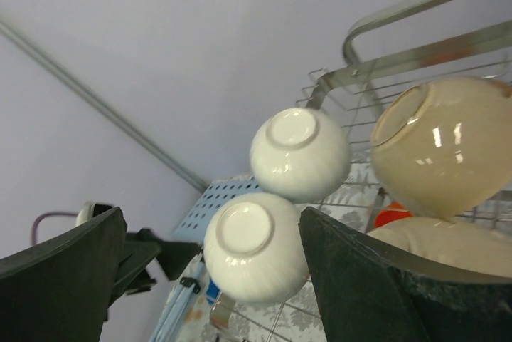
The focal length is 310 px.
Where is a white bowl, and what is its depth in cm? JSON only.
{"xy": [255, 261], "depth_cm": 27.2}
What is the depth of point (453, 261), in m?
0.15
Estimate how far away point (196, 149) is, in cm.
102.2
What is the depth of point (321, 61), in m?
0.62
